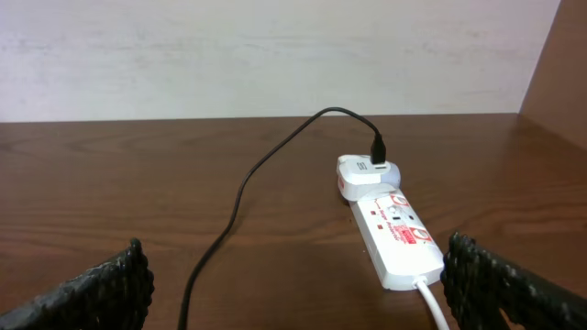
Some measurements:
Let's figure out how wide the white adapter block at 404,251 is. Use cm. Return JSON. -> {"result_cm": 6.2}
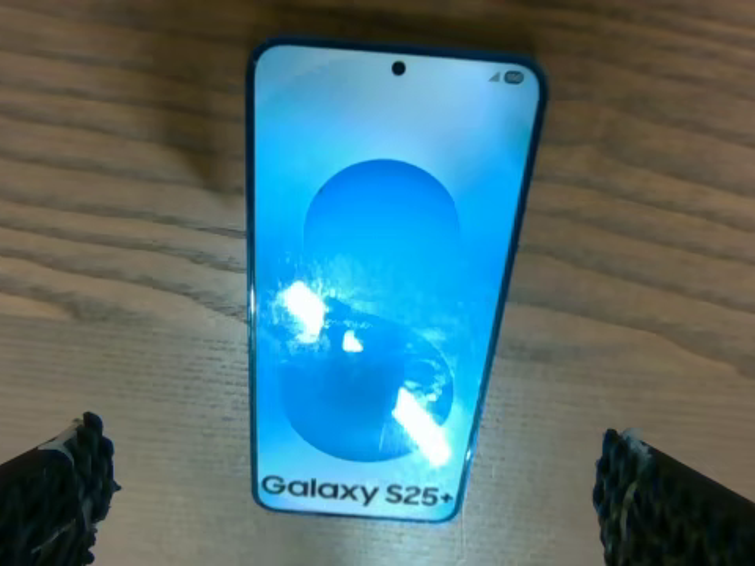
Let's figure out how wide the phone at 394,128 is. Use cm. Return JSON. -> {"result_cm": 7.4}
